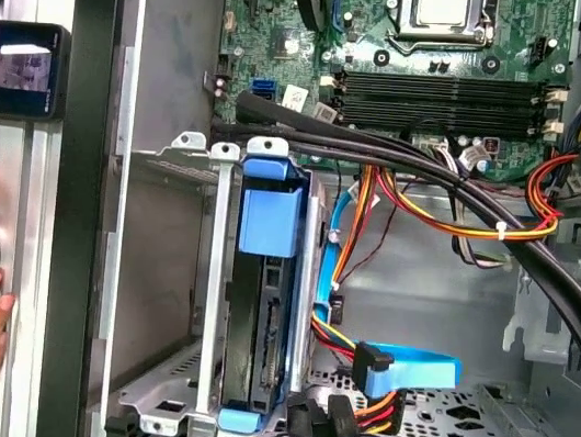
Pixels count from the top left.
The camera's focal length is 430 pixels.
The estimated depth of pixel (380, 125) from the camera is 307 mm.
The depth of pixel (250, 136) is 263 mm.
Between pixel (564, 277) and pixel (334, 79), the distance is 187 mm.
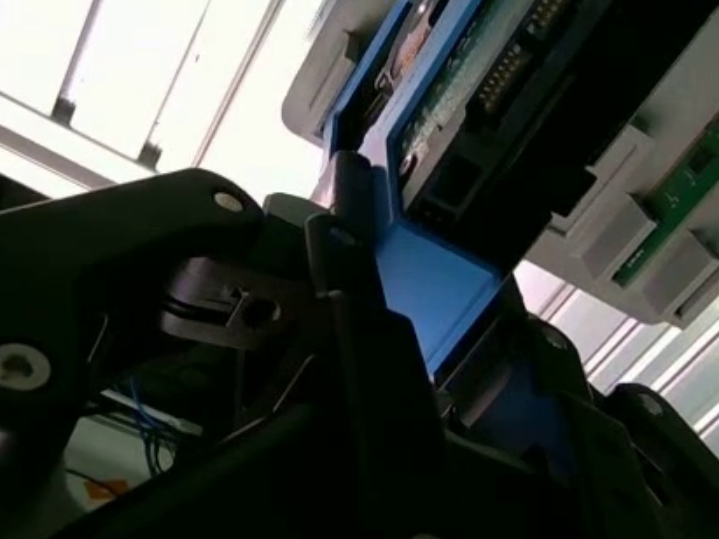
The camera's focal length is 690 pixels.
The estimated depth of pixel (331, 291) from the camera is 98 mm.
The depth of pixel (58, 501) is 70 mm.
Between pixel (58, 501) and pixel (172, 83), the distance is 244 mm.
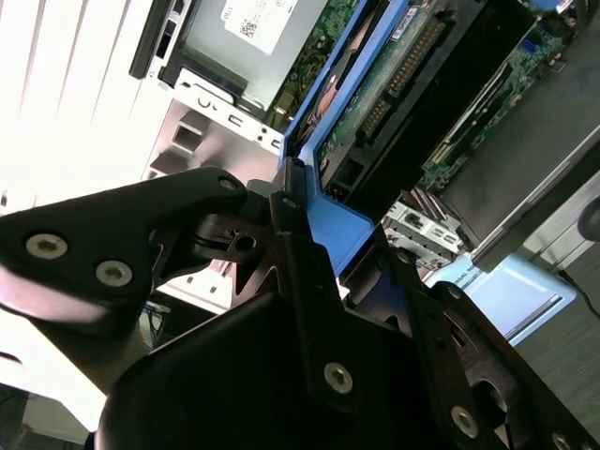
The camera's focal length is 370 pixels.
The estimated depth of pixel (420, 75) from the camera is 117 mm.
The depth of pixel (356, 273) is 136 mm.
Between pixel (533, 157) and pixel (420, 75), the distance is 295 mm.
